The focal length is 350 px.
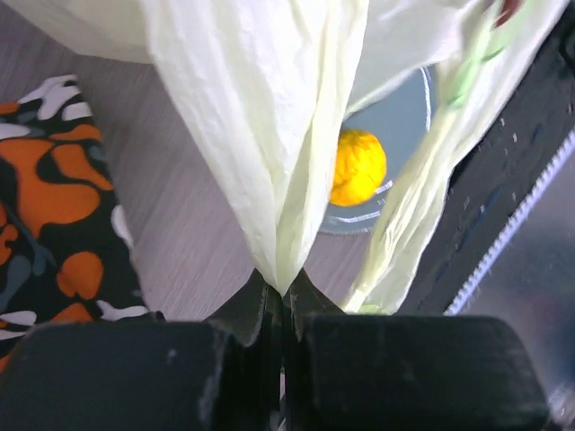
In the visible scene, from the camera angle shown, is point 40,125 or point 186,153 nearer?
point 40,125

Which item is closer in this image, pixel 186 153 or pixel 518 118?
pixel 186 153

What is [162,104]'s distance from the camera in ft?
0.892

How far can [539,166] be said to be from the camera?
1.372ft

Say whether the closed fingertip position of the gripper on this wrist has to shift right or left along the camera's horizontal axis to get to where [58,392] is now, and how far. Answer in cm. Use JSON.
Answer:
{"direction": "left", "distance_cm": 1.6}

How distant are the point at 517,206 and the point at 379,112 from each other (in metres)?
0.239

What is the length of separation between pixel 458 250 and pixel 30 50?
1.479 ft

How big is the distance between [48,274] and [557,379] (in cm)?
75.0

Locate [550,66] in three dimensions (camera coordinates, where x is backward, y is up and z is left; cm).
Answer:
(-37.5, 16.2, -28.2)

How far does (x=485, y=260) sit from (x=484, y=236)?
1.42 inches

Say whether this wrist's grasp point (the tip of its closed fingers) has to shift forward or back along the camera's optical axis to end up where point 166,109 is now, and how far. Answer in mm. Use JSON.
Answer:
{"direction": "forward", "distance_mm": 125}

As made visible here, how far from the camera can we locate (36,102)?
0.227 metres

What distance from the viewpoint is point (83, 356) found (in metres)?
0.032

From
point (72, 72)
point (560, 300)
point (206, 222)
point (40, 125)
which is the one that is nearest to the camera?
point (40, 125)

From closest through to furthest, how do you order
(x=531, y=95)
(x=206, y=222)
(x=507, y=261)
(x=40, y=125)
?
(x=40, y=125), (x=206, y=222), (x=531, y=95), (x=507, y=261)

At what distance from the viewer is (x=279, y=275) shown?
0.105 m

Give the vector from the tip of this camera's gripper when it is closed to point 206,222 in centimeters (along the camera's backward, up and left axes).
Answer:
(-16.6, 1.4, 7.0)

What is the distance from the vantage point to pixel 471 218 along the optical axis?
41.4cm

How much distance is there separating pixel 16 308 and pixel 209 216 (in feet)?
0.523

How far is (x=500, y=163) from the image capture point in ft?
1.313

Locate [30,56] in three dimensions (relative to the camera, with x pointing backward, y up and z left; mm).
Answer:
(-237, 109, 175)

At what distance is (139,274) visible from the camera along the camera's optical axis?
12.28 inches

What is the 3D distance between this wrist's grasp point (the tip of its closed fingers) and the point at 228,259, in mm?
194

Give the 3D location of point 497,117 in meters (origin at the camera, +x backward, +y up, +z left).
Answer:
(-0.378, 0.109, -0.226)

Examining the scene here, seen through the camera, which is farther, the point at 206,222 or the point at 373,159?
the point at 206,222

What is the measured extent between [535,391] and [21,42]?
1.028ft

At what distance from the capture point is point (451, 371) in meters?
0.031
